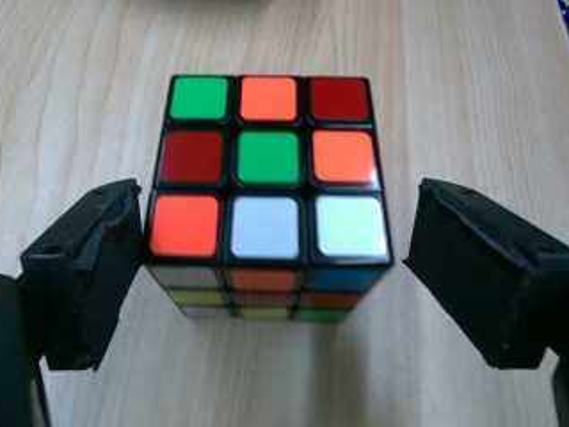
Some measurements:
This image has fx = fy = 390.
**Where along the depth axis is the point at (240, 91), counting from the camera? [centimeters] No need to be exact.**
about 9 centimeters

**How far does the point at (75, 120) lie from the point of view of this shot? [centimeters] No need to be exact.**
about 17 centimeters

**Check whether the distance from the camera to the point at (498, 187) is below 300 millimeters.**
yes

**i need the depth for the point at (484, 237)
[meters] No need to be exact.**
about 0.07 meters

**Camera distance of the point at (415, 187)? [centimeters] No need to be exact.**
about 16 centimeters

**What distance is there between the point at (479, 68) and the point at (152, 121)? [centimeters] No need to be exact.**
about 16 centimeters

